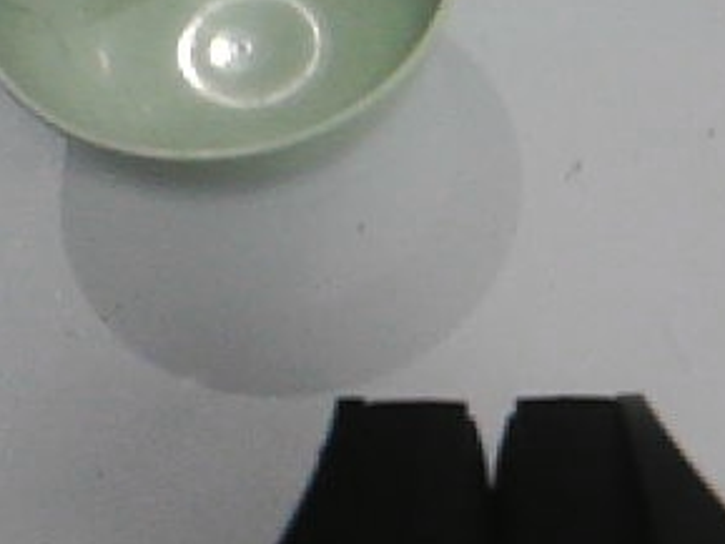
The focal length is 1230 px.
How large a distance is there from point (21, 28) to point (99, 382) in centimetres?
10.4

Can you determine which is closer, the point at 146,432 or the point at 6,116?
the point at 146,432

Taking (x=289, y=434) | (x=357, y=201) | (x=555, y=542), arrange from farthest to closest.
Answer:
(x=357, y=201) → (x=289, y=434) → (x=555, y=542)

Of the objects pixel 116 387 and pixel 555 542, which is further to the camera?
pixel 116 387

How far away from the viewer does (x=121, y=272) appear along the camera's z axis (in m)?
0.365

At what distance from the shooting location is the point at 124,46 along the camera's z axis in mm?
397

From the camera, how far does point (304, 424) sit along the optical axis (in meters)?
0.346

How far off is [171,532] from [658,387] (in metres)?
0.137

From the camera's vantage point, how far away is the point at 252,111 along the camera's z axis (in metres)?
0.385

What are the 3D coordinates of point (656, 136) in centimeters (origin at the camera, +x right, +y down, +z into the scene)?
(9.0, -4.1, 37.3)

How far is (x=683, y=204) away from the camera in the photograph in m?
0.364

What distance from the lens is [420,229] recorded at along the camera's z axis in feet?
1.200

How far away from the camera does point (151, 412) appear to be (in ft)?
1.147

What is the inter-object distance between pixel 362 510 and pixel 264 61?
30.9cm

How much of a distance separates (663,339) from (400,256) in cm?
7.9

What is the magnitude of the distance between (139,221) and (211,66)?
0.057 metres

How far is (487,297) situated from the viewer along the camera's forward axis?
356mm

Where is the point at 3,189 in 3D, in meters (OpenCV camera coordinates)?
(-0.106, -0.025, 0.377)

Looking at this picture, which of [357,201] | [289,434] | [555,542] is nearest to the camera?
[555,542]

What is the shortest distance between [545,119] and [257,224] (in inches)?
3.70

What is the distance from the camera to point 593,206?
36.5 cm

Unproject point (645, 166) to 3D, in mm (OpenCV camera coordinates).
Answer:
(86, -32, 369)

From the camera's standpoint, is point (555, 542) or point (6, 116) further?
point (6, 116)
